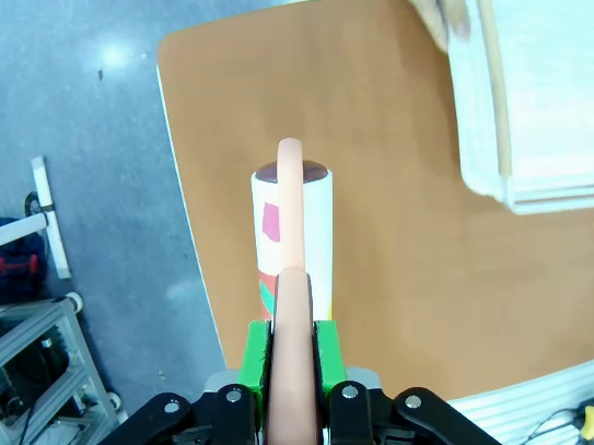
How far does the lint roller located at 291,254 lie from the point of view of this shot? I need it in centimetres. 16 centimetres.
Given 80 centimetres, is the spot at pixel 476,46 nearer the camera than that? Yep.
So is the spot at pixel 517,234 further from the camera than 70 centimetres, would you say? Nope.
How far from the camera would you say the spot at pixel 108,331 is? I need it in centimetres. 146 centimetres.
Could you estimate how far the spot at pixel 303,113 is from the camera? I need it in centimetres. 48 centimetres.
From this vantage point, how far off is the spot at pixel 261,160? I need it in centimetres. 49 centimetres.
